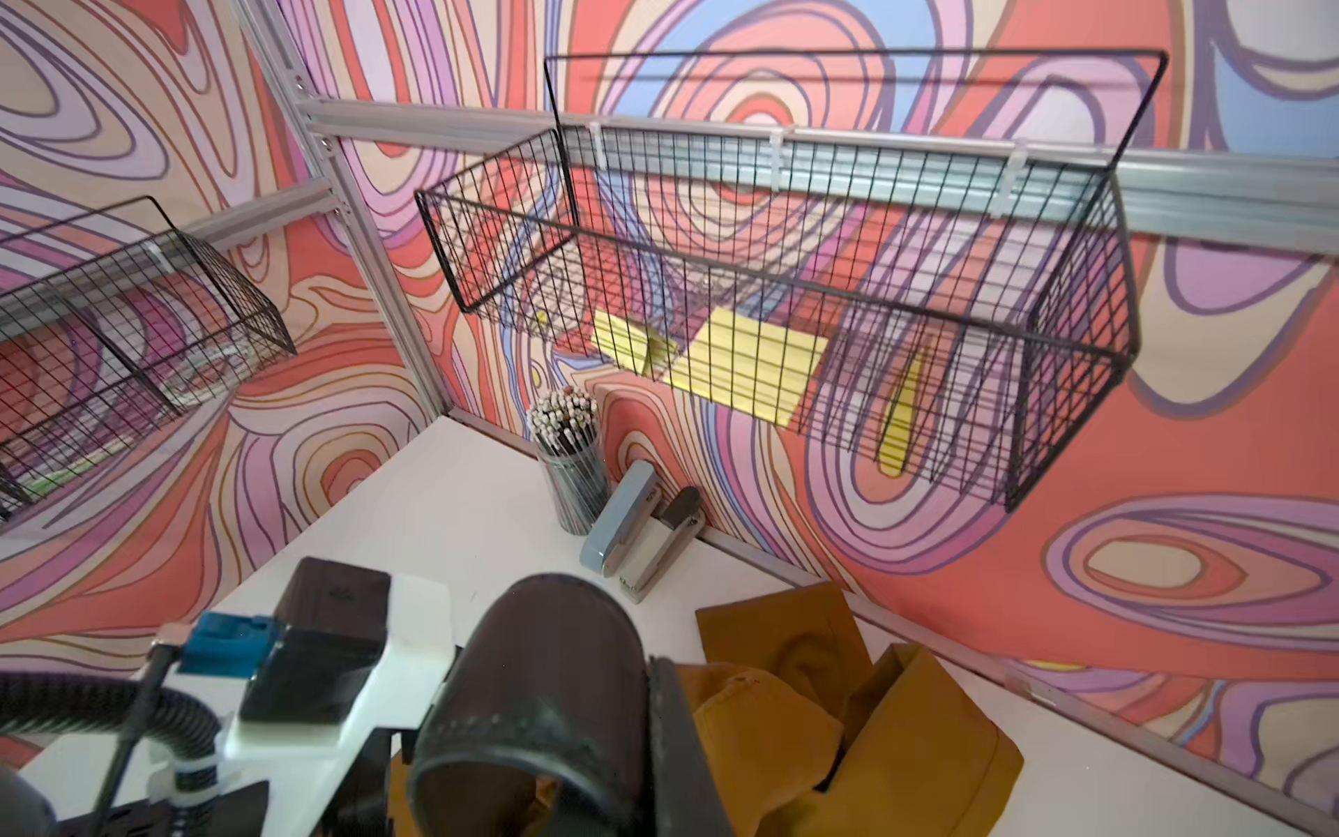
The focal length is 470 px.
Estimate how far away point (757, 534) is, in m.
0.636
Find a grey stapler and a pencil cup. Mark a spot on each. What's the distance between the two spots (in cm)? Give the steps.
Grey stapler: pixel (634, 542), depth ≈ 64.5 cm
Pencil cup: pixel (579, 475), depth ≈ 58.8 cm
Difference across the image ≈ 11.5 cm
Depth difference = 64.5 − 58.8 = 5.7 cm
Total distance = √(difference across the image² + depth difference²) = √(11.5² + 5.7²) = 12.8 cm
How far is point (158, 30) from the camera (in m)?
0.491
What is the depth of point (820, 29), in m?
0.306
